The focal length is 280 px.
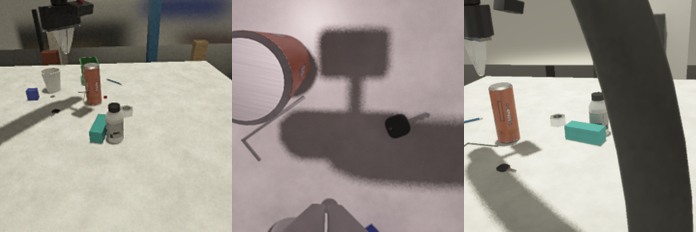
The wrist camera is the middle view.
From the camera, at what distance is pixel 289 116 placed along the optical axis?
29.1 centimetres

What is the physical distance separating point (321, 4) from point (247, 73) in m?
0.15

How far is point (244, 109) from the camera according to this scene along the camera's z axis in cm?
15.0

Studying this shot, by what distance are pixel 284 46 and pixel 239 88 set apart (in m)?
0.04

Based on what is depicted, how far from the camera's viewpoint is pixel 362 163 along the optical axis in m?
0.31

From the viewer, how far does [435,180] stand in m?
0.32

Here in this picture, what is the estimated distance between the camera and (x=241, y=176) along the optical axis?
1.003ft

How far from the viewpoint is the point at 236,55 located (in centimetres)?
14.3

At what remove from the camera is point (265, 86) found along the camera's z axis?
14.8 centimetres

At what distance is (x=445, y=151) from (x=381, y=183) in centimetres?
7.7

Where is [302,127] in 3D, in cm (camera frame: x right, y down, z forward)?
(-4.8, 1.3, 29.5)

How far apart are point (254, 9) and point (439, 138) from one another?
0.753ft

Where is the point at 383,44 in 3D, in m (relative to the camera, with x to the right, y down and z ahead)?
(0.034, -0.069, 0.277)

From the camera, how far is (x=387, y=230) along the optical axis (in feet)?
1.09

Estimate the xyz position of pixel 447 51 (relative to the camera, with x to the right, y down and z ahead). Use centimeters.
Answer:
(9.6, -6.2, 28.3)

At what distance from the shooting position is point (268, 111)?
152 mm

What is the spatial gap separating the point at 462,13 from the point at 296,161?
22.2 cm
